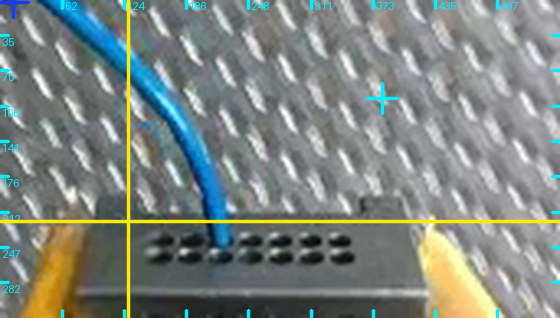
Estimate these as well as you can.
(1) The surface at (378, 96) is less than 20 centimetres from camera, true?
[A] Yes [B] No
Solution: [B] No
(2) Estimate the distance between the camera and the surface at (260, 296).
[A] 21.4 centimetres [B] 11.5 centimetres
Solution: [B] 11.5 centimetres
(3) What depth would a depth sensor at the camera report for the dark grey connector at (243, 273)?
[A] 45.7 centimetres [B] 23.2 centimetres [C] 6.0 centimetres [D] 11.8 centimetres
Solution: [D] 11.8 centimetres
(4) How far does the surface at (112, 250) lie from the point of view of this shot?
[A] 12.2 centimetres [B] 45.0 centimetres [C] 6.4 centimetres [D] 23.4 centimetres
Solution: [A] 12.2 centimetres
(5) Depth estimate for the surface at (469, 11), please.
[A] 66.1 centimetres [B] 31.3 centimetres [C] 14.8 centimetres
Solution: [B] 31.3 centimetres
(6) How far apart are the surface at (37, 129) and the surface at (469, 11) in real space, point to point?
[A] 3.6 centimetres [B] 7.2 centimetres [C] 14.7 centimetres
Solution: [C] 14.7 centimetres
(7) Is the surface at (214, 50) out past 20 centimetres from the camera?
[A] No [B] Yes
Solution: [B] Yes
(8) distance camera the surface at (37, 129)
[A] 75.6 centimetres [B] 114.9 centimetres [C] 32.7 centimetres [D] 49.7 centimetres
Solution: [C] 32.7 centimetres
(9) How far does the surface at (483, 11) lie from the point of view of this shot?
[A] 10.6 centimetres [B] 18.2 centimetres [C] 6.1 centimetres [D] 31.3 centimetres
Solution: [D] 31.3 centimetres
